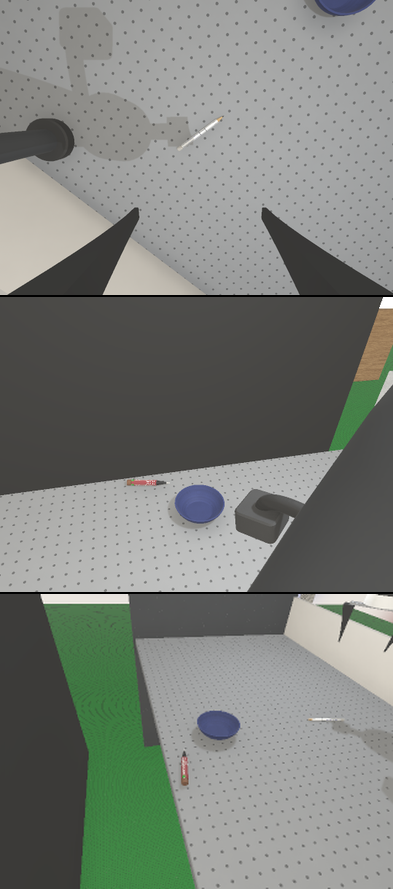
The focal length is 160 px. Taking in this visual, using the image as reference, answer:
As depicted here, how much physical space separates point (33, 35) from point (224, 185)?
48.7 cm

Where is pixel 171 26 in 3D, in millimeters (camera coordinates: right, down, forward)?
(-47, -228, 311)

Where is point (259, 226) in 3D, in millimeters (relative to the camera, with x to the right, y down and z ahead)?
(146, 184, 383)

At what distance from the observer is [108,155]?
14.21 inches

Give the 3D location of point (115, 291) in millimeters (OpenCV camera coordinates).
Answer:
(-143, 255, 291)

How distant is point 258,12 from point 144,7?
8.24 inches

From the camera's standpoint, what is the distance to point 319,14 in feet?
0.987

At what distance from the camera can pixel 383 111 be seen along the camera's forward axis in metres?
0.329

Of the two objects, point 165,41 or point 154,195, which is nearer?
point 165,41

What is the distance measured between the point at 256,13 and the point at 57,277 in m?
0.419

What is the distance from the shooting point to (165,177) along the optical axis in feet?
1.204

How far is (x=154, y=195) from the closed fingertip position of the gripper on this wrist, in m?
0.258

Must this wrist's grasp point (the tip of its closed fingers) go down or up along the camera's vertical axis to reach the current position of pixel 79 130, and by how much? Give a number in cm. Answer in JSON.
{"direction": "up", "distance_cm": 9.3}

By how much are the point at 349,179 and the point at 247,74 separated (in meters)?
0.317

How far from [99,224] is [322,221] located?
1.659 ft

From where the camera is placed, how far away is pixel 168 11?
0.307 metres

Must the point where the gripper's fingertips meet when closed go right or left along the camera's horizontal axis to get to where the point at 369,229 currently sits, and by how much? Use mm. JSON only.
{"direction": "right", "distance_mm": 393}

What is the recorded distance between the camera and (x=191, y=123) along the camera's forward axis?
1.127 ft

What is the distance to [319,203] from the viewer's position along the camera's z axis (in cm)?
36.9

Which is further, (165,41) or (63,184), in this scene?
(63,184)

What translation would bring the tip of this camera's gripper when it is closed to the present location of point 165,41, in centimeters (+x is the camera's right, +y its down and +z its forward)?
(-6.1, -26.0, 17.2)

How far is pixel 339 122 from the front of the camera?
0.335 meters

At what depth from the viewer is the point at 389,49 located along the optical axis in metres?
0.308

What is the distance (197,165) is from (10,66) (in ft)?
1.410
